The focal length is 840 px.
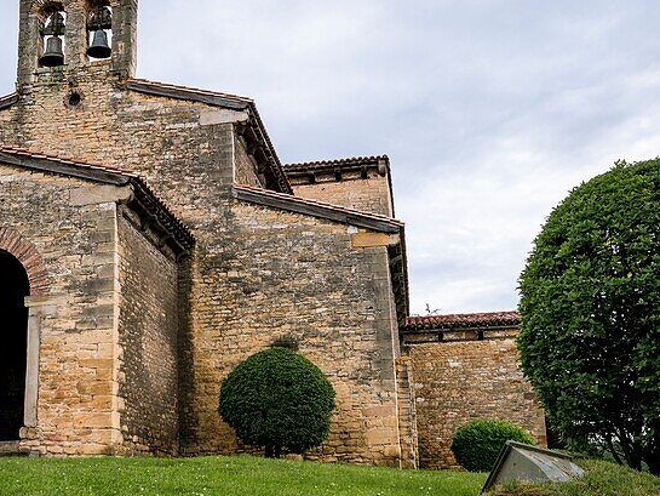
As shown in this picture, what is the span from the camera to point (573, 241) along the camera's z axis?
11286mm

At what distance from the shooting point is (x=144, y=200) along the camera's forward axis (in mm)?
14812

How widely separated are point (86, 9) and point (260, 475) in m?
12.9

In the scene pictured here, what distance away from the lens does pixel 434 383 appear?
22.4m

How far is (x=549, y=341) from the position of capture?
36.6 ft

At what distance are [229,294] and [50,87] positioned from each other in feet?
21.6

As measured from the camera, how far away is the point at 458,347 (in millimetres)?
22651

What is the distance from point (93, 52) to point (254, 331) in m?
7.49

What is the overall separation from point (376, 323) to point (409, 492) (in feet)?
22.4

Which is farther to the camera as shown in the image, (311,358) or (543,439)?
(543,439)

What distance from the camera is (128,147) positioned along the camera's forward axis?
60.7 feet

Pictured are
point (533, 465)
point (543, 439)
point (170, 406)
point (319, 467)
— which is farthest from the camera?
point (543, 439)

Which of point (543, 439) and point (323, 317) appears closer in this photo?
point (323, 317)

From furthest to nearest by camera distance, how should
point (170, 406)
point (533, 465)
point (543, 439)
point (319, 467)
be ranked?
point (543, 439), point (170, 406), point (319, 467), point (533, 465)

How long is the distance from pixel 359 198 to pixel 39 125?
10.9 m

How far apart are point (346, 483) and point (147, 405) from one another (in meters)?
5.41

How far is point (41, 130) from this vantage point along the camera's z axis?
18.7 m

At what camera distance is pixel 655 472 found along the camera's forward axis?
443 inches

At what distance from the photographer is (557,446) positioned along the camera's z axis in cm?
2274

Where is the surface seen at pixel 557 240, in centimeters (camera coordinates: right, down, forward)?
(301, -10, 1170)

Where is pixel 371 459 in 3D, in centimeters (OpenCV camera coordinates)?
(77, 407, 1640)

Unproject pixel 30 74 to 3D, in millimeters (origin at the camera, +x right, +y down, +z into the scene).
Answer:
(-6978, -4057, 18962)

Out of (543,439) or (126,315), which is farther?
(543,439)
